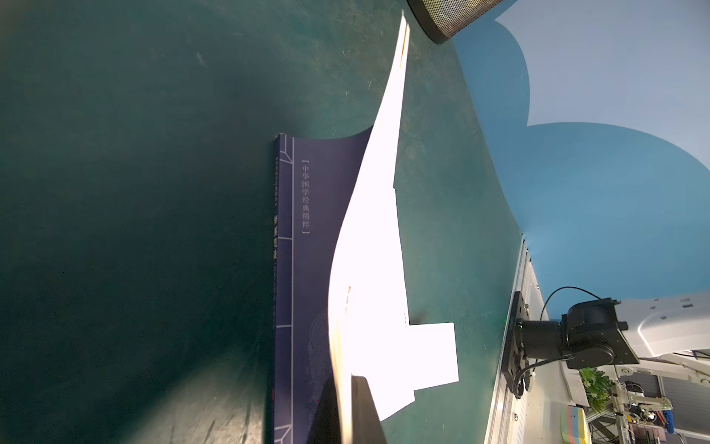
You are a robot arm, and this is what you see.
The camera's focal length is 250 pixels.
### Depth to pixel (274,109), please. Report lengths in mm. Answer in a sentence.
The camera sees pixel (274,109) at a depth of 168mm.

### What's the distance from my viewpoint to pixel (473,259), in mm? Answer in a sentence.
The depth of pixel (473,259) is 373mm.

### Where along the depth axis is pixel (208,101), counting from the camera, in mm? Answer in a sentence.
Along the camera's viewing axis, pixel (208,101) is 138mm out.

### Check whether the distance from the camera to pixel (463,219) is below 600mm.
Yes

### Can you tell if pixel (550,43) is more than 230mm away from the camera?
Yes

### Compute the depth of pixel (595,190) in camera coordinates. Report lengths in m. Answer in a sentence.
The distance from the camera to pixel (595,190) is 0.521m.

